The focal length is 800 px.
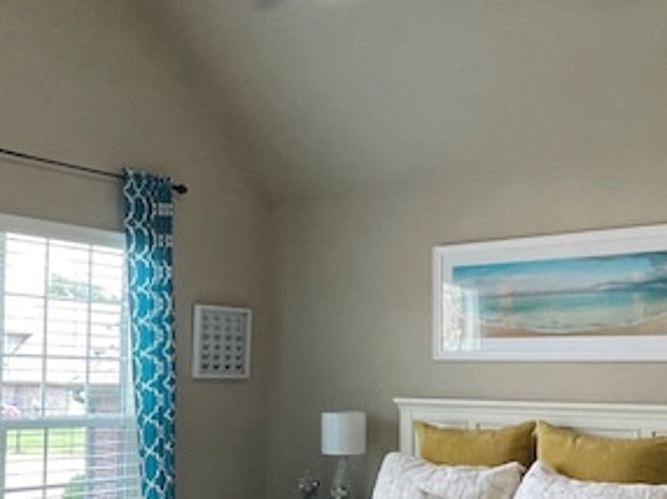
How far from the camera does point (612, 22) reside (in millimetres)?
3521

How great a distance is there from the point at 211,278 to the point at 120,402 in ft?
3.11

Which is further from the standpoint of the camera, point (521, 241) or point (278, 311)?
point (278, 311)

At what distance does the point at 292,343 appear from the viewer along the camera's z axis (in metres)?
5.02

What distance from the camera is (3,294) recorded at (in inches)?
147

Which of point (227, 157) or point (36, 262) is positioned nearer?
point (36, 262)

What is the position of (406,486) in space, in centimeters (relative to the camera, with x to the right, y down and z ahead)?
(35, 113, 372)

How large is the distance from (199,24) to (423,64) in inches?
48.5

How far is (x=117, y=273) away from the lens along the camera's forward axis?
4294mm

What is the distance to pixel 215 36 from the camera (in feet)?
14.5

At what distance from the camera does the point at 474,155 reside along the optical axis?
4.33 metres

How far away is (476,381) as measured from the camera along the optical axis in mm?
4207

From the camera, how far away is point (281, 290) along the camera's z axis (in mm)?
5124

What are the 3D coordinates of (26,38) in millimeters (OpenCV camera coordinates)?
(-1494, -1009, 3989)

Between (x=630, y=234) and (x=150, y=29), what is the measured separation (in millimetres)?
2738

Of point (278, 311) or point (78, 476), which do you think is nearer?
point (78, 476)

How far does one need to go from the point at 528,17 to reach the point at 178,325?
2.41 metres

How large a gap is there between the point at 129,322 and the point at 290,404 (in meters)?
1.22

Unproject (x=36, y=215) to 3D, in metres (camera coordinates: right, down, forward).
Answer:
(-1.46, -0.16, 3.92)

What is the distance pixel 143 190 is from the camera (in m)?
4.35

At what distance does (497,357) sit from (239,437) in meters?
1.68
